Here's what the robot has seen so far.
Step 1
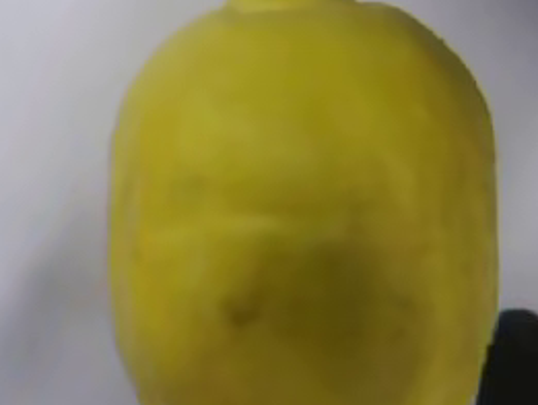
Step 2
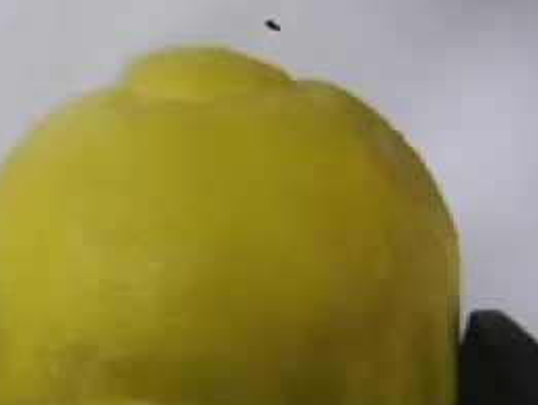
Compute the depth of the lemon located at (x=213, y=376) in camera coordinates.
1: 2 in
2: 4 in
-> 2
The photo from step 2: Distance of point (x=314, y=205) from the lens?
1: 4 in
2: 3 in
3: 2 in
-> 1
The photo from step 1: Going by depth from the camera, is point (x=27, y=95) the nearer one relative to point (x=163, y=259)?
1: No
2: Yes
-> 1
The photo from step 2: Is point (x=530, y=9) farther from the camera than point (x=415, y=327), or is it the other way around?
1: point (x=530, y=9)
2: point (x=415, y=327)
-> 1
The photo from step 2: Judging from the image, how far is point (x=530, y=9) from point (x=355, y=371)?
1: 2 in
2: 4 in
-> 2
